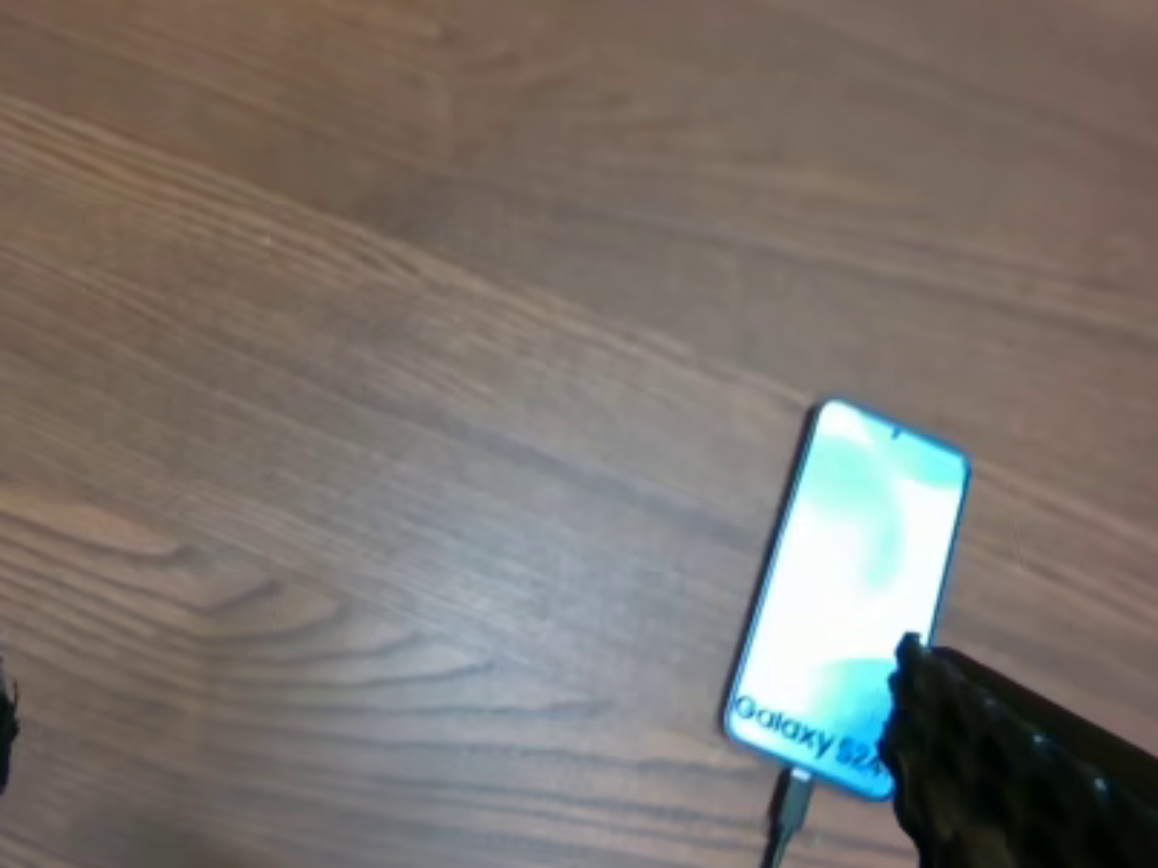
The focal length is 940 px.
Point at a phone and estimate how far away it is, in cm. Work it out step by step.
Position in the image: (860, 559)
Edge pixels: (802, 768), (893, 424)
Span in the image = √((893 - 802)² + (768 - 424)²) = 356 px
Physical span ≈ 15.5 cm
Distance from the camera = focal length · physical span / span in the image = 940 · 15.5 / 356 = 40.9 cm
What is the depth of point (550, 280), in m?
0.440
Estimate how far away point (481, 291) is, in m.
0.434
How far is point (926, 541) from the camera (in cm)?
41.0
